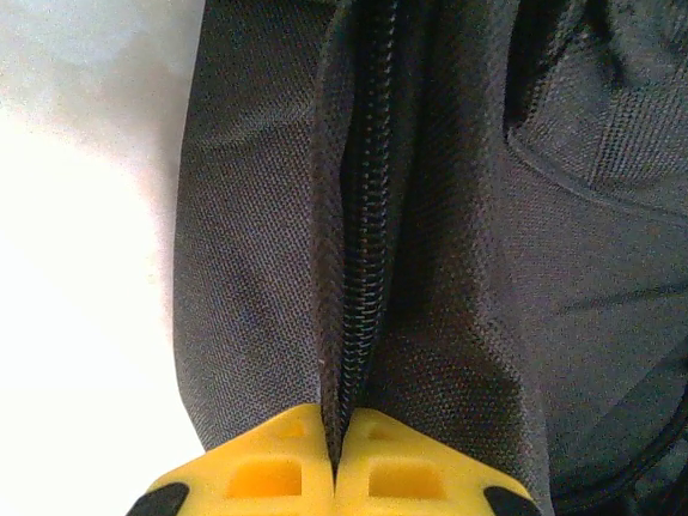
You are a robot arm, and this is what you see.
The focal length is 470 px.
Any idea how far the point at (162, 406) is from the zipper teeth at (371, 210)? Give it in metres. 0.142
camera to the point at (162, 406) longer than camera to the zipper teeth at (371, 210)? yes
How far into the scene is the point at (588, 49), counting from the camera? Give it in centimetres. 13.4
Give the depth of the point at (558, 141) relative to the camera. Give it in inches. 5.8
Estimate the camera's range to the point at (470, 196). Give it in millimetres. 97
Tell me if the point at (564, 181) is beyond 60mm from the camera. yes
